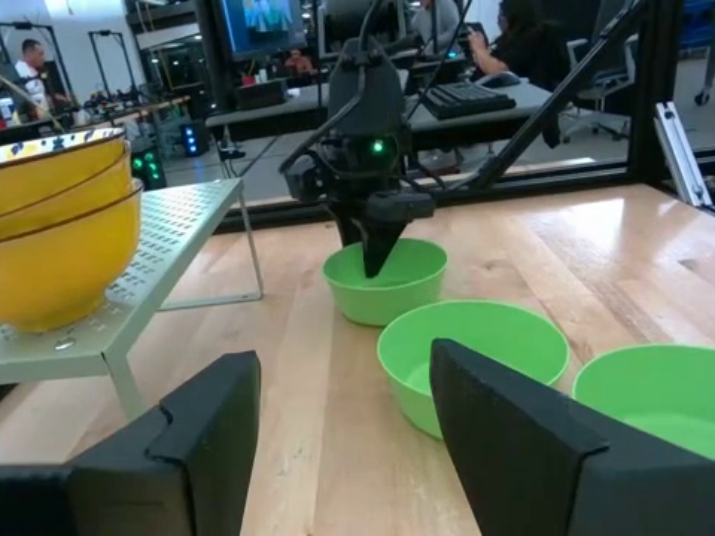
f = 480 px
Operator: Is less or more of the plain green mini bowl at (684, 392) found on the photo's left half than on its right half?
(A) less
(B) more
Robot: (A)
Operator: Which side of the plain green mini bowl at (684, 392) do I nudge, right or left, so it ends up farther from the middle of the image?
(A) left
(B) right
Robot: (A)
